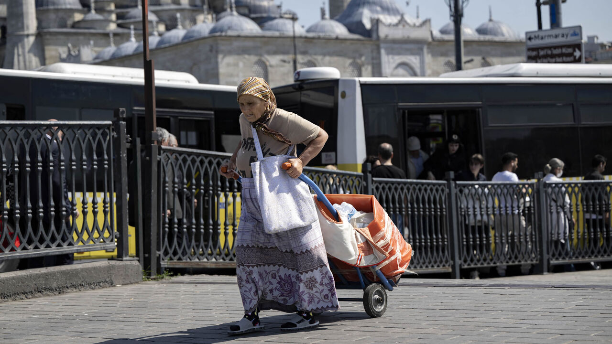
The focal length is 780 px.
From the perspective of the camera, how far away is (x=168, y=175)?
750 cm

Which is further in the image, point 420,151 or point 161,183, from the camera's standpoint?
point 420,151

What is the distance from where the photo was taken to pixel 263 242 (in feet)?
15.1

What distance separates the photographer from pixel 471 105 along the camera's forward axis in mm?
12578

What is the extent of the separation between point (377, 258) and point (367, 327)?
51 cm

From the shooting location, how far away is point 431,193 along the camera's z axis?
9375mm

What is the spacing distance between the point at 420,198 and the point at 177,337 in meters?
5.26

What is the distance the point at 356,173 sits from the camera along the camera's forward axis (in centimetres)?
851

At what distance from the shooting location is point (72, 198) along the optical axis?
6.71 metres

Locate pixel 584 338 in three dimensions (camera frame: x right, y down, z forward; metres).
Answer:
(1.44, 0.86, 4.02)

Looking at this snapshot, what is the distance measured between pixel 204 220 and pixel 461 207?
11.5 ft

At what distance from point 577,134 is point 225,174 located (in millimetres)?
9681

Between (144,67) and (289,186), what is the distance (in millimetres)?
4299

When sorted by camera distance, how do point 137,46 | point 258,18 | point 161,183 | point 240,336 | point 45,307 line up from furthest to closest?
point 258,18, point 137,46, point 161,183, point 45,307, point 240,336

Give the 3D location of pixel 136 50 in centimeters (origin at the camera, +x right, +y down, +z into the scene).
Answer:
(-1344, -968, 6172)

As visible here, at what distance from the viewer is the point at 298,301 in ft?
15.0

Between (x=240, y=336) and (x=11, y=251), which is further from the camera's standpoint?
(x=11, y=251)

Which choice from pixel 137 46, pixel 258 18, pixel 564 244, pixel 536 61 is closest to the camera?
pixel 564 244

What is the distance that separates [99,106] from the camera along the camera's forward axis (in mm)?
11984

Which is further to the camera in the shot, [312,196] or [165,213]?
[165,213]

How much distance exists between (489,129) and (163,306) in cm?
812

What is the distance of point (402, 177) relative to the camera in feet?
31.5

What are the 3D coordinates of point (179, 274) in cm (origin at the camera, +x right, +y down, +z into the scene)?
(-128, 103, 781)
